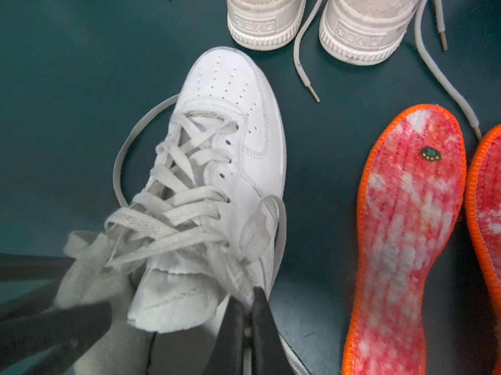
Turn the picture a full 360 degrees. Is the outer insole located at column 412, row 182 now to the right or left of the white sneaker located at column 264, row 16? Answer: right
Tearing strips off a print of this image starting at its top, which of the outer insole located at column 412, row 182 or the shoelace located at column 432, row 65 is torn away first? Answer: the shoelace
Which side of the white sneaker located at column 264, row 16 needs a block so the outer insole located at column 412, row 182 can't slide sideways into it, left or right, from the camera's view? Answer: right
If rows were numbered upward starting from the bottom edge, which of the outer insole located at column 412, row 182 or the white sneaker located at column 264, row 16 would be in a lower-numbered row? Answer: the outer insole
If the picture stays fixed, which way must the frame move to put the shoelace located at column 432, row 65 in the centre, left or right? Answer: right
